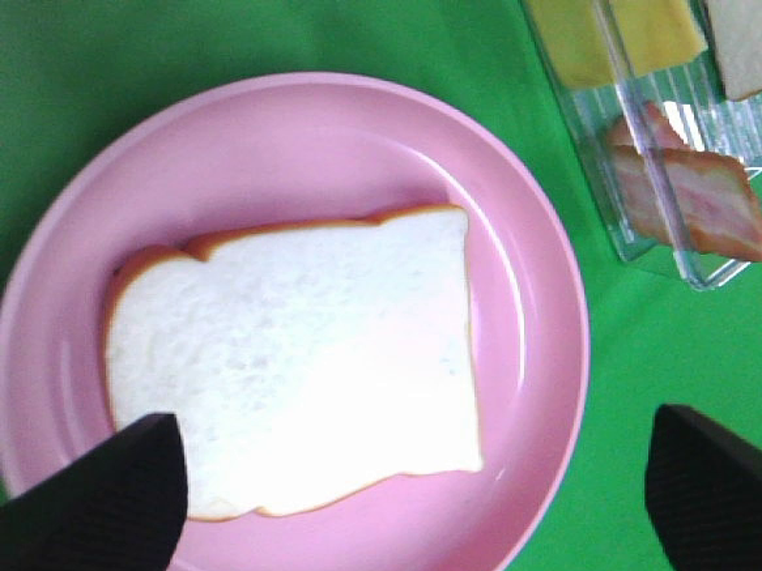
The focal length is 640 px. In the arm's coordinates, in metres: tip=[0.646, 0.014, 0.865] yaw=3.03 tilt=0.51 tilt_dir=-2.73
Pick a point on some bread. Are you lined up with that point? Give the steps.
Bread: pixel (303, 349)
Where the gripper would land: (271, 343)
Offset right in the image ≈ 0.011 m
Offset up in the image ≈ -0.003 m
Image right, in the arm's axes = (cos(yaw), sin(yaw)) = (cos(3.03), sin(3.03)) = (-0.994, 0.111)
Image up, in the arm's axes = (-sin(yaw), cos(yaw)) = (-0.111, -0.994)
Move = offset right · image right + offset up · image up = 0.011 · (-0.994, 0.111) + (-0.003) · (-0.111, -0.994) = (-0.011, 0.004) m
Goal = tip + move = (0.646, 0.014) + (-0.011, 0.004) = (0.635, 0.018) m
Distance to move = √((-0.011)² + 0.004²) = 0.012 m
Lined up (within 0.02 m)? 0.012 < 0.02, so yes
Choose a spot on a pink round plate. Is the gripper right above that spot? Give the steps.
Pink round plate: pixel (285, 146)
Where the gripper would land: (271, 343)
Offset right in the image ≈ 0.010 m
Offset up in the image ≈ 0.066 m
Image right, in the arm's axes = (cos(yaw), sin(yaw)) = (cos(3.03), sin(3.03)) = (-0.994, 0.111)
Image up, in the arm's axes = (-sin(yaw), cos(yaw)) = (-0.111, -0.994)
Move = offset right · image right + offset up · image up = 0.010 · (-0.994, 0.111) + 0.066 · (-0.111, -0.994) = (-0.017, -0.064) m
Goal = tip + move = (0.646, 0.014) + (-0.017, -0.064) = (0.629, -0.050) m
Distance to move = √((-0.017)² + (-0.064)²) = 0.066 m
Lined up (within 0.02 m)? 0.066 ≥ 0.02, so no
